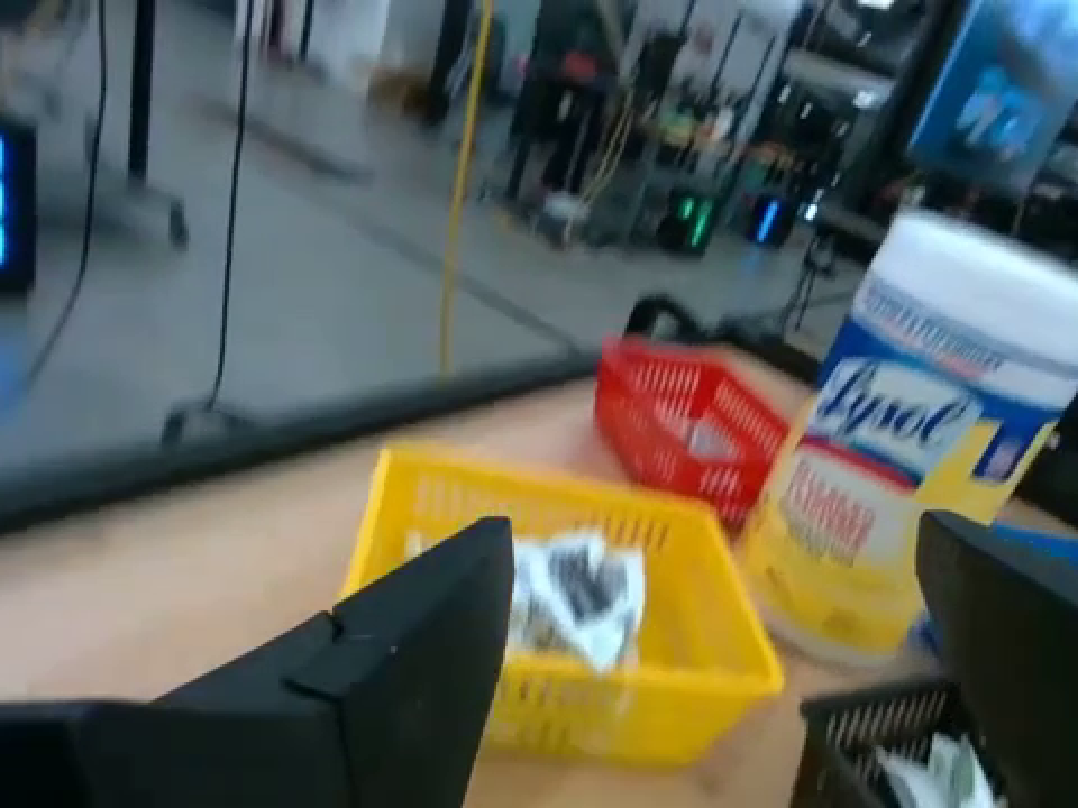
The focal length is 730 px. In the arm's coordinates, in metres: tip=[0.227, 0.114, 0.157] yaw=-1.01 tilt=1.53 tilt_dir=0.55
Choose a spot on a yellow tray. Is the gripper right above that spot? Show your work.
Yellow tray: pixel (645, 714)
Spot straight below the gripper: below the picture
Offset right in the picture ≈ 0.033 m
Offset up in the picture ≈ 0.095 m
Picture right, in the arm's axes = (cos(yaw), sin(yaw)) = (cos(-1.01), sin(-1.01)) = (0.532, -0.847)
Picture up, in the arm's axes = (-sin(yaw), cos(yaw)) = (0.847, 0.532)
Move = offset right × picture right + offset up × picture up = 0.033 × (0.532, -0.847) + 0.095 × (0.847, 0.532) = (0.098, 0.023) m
Target = tip + move = (0.227, 0.114) + (0.098, 0.023) = (0.325, 0.137) m
Distance to move = √(0.098² + 0.023²) = 0.101 m
Lined up (within 0.02 m)? 0.101 ≥ 0.02, so no
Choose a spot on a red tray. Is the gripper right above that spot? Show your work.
Red tray: pixel (661, 380)
Spot straight below the gripper: below the picture
Offset right in the picture ≈ 0.042 m
Offset up in the picture ≈ 0.411 m
Picture right, in the arm's axes = (cos(yaw), sin(yaw)) = (cos(-1.01), sin(-1.01)) = (0.532, -0.847)
Picture up, in the arm's axes = (-sin(yaw), cos(yaw)) = (0.847, 0.532)
Move = offset right × picture right + offset up × picture up = 0.042 × (0.532, -0.847) + 0.411 × (0.847, 0.532) = (0.370, 0.183) m
Target = tip + move = (0.227, 0.114) + (0.370, 0.183) = (0.597, 0.297) m
Distance to move = √(0.370² + 0.183²) = 0.413 m
Lined up (within 0.02 m)? 0.413 ≥ 0.02, so no
